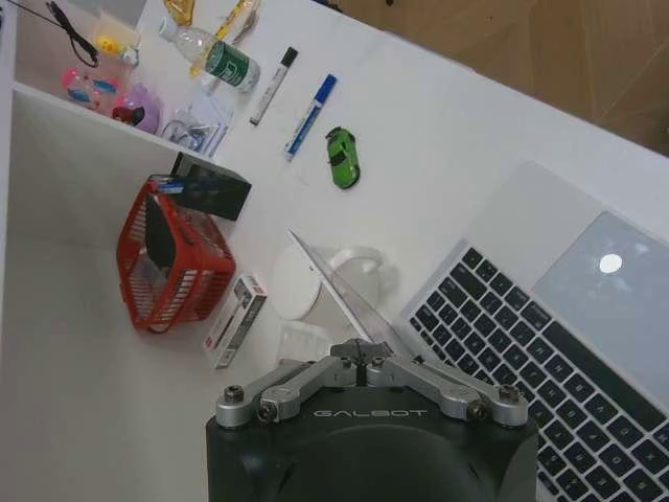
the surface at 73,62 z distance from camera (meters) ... 1.40
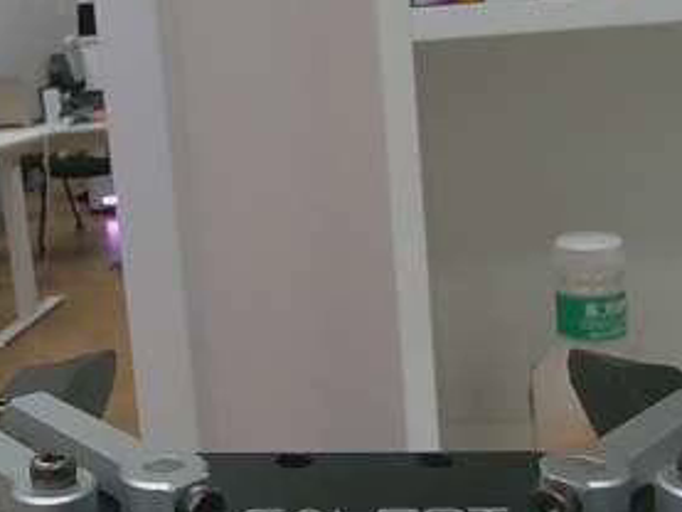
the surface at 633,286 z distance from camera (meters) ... 0.79
